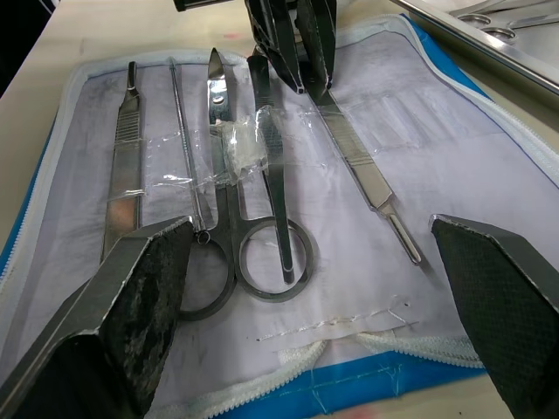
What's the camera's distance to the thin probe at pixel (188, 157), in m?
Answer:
It's roughly 0.129 metres from the lens.
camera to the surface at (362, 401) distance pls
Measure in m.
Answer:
Roughly 0.078 metres.
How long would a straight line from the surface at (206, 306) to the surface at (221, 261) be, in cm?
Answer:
1.5 centimetres
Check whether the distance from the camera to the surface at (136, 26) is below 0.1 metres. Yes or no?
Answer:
No
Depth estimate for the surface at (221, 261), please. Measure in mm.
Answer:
104 millimetres.
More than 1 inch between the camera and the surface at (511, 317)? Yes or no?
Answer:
Yes
